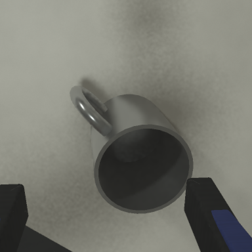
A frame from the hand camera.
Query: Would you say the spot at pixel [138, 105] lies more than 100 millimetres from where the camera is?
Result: Yes.
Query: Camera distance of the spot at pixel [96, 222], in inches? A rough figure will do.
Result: About 13 inches.
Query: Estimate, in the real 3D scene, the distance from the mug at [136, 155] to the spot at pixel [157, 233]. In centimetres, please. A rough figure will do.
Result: About 10 centimetres.
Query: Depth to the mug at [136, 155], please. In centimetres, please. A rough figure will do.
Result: About 29 centimetres.
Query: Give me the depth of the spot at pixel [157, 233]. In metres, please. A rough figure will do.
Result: About 0.34 metres.
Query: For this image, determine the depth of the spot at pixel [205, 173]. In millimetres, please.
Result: About 317 millimetres.
